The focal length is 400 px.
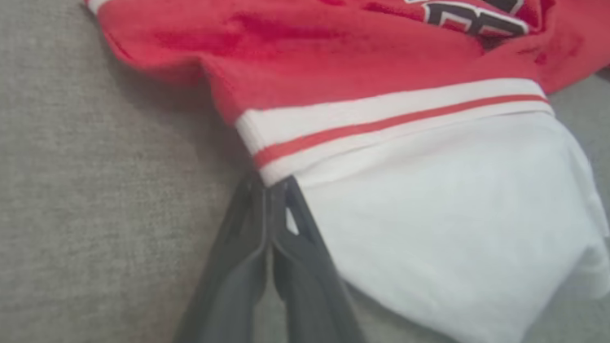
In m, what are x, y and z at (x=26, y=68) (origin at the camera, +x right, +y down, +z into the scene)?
(-0.077, -0.028, 0.103)

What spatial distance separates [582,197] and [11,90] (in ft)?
0.63

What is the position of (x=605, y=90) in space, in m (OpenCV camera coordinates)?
(0.203, -0.055, 0.275)

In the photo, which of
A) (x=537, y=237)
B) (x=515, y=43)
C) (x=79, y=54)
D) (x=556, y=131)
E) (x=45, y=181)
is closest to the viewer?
(x=45, y=181)

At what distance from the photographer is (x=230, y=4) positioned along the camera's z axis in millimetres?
125

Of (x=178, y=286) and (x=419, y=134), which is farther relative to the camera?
(x=419, y=134)

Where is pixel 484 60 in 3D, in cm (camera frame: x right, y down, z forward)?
(7.9, -4.9, 17.7)

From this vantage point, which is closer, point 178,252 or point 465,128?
point 178,252

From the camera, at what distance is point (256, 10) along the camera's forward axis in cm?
12.7

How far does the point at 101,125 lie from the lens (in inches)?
4.14

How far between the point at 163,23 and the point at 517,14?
0.17m

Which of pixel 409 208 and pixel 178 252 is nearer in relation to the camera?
pixel 178 252

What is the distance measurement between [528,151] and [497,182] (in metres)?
0.02

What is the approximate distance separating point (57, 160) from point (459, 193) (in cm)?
11.6

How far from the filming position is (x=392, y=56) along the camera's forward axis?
0.15 m

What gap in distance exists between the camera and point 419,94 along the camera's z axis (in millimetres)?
149

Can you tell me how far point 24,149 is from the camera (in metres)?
0.09

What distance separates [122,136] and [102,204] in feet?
0.07

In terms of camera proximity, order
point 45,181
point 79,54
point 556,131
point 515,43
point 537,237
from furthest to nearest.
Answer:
point 515,43 → point 556,131 → point 537,237 → point 79,54 → point 45,181

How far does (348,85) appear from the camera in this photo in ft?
0.45

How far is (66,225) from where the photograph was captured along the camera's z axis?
0.09 m

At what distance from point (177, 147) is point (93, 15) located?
0.05 m

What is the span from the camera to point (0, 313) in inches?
3.05
